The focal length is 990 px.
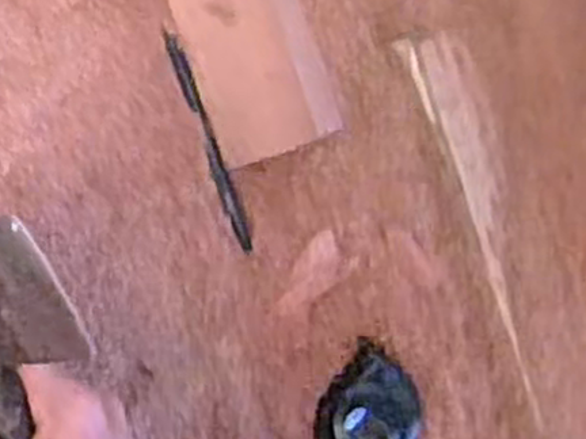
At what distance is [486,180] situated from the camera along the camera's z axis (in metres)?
0.72

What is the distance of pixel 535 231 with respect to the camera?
0.76 m

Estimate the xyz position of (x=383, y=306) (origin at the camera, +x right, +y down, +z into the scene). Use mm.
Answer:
(54, 56, 666)

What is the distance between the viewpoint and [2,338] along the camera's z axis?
38.2 cm

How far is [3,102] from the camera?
22.53 inches

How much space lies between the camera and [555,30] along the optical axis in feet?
2.63

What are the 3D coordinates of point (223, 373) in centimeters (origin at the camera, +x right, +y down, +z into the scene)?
(-4.7, 9.9, 64.3)

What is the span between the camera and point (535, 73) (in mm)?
794

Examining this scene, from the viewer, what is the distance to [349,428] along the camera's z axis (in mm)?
658

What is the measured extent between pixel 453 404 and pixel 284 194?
0.18 metres

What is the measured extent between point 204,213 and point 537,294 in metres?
0.25

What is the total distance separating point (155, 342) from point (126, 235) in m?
0.07

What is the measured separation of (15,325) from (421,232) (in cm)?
34.8

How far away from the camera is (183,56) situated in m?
0.62

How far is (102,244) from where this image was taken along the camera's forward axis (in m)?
0.61

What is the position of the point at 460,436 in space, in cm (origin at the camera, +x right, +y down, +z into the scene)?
(10.5, 14.2, 69.5)
